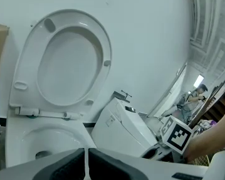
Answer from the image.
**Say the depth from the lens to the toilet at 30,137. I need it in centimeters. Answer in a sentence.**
Looking through the camera, the toilet at 30,137 is about 25.7 cm away.

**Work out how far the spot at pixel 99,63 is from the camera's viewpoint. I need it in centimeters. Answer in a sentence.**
In this image, the depth of the spot at pixel 99,63 is roughly 40.2 cm.

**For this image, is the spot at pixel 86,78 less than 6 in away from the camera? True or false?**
false

